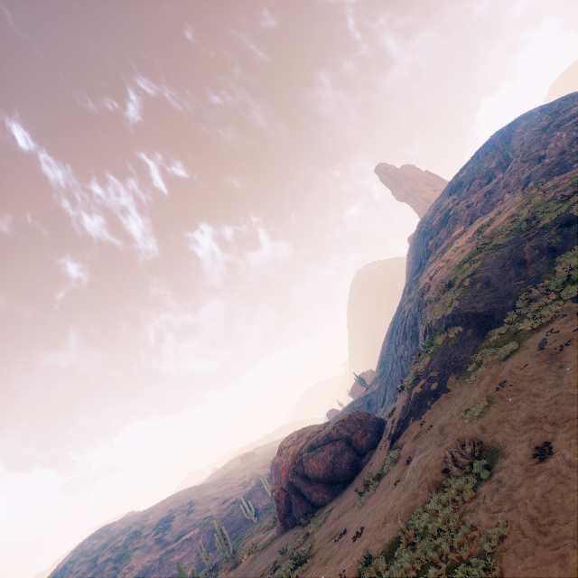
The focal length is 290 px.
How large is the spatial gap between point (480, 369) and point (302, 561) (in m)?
11.3

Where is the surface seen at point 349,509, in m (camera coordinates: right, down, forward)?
(2.86, 10.34, 13.54)

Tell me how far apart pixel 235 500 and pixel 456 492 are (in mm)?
64604

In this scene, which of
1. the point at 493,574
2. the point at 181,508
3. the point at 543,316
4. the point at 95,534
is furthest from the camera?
the point at 95,534

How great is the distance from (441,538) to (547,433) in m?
3.61

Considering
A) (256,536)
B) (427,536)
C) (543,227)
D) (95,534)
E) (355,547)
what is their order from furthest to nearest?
(95,534)
(256,536)
(543,227)
(355,547)
(427,536)

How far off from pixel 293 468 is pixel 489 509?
17.3 m

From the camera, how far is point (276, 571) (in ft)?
42.9

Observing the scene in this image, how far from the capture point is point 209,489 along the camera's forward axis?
71.2 metres

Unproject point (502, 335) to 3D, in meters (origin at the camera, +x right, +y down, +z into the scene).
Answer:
(10.39, 2.26, 14.06)

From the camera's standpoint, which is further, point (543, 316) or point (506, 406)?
point (543, 316)

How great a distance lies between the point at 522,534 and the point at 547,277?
13.8 meters

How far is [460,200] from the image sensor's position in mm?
47031

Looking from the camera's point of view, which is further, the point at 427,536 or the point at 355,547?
the point at 355,547

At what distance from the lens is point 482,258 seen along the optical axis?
2036 centimetres

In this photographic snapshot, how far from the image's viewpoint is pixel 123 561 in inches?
2063

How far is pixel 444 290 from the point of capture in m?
22.7

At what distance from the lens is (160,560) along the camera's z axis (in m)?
48.6

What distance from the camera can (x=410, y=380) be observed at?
17719 millimetres

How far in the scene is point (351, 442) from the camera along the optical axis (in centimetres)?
1911

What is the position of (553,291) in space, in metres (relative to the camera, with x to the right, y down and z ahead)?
(12.16, 0.10, 13.30)

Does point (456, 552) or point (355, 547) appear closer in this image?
point (456, 552)

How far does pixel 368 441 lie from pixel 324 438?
9.67ft
